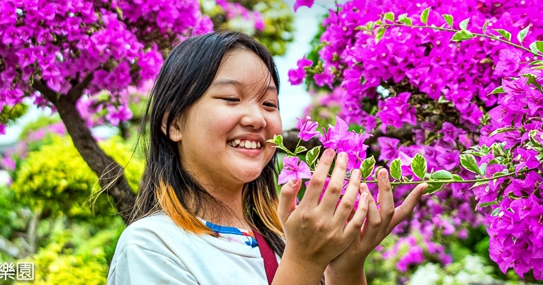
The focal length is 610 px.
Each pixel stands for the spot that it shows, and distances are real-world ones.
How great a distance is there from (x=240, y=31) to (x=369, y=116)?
645 mm

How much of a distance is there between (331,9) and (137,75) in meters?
0.97

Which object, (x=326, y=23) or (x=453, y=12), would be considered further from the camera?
(x=326, y=23)

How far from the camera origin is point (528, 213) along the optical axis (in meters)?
1.20

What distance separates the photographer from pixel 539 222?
121 centimetres

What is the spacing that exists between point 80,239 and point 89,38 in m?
4.20

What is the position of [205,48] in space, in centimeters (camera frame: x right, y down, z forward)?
(-16, -23, 150)

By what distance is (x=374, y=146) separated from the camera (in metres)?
2.69

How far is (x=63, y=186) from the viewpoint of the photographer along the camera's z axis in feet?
13.2

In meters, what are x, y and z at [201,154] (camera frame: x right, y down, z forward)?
(-0.16, 0.03, 1.42)

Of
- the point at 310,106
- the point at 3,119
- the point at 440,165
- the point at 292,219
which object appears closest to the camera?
the point at 292,219

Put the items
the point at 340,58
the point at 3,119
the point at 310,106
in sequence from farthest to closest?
1. the point at 310,106
2. the point at 3,119
3. the point at 340,58

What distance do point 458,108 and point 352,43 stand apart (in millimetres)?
576

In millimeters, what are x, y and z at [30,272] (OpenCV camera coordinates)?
(-1297, 702, 3262)

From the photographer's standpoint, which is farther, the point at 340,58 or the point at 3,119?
the point at 3,119

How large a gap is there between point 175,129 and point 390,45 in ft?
2.46

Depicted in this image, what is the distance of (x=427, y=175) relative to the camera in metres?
1.22

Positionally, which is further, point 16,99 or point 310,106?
point 310,106

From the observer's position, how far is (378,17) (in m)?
2.17

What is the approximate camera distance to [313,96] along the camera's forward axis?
20.6 feet

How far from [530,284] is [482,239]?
1302 mm

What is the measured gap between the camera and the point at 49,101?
105 inches

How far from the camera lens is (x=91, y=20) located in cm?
231
